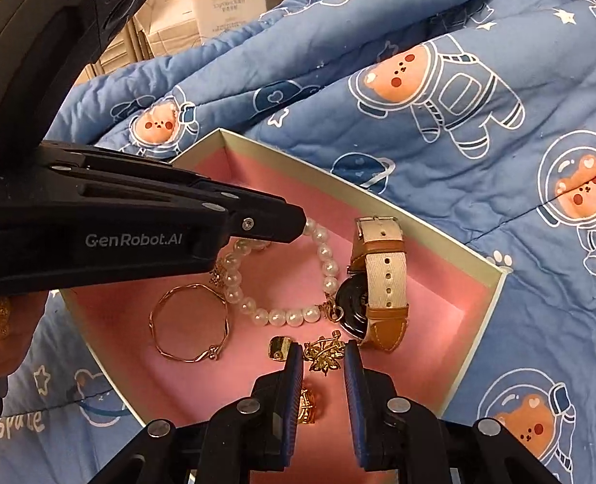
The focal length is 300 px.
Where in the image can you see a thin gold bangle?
(190,330)

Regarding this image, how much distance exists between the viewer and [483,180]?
16.8cm

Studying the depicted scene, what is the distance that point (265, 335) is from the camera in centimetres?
15.7

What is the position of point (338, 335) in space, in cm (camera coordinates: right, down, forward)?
(2.1, 4.9, 15.0)

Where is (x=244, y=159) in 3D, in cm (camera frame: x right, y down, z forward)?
(-3.8, -5.8, 20.1)

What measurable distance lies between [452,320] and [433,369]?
3.2 cm

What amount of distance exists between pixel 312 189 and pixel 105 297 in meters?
0.16

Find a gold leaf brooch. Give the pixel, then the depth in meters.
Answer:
(325, 353), 0.131 meters

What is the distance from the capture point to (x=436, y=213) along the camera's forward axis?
0.19m

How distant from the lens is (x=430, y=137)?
0.574 feet

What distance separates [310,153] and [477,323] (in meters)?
0.17

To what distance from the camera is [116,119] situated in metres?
0.23

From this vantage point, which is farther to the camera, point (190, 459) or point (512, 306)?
point (512, 306)

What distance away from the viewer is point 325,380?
0.14m

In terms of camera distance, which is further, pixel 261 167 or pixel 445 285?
pixel 261 167

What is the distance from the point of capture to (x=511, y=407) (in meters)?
0.11

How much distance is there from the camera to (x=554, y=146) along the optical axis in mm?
127

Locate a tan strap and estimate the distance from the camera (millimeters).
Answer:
(381, 286), 113 millimeters

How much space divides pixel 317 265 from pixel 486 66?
0.16 meters

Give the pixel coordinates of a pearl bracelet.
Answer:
[277, 315]

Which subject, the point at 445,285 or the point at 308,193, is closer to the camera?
the point at 445,285

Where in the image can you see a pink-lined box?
(475,305)
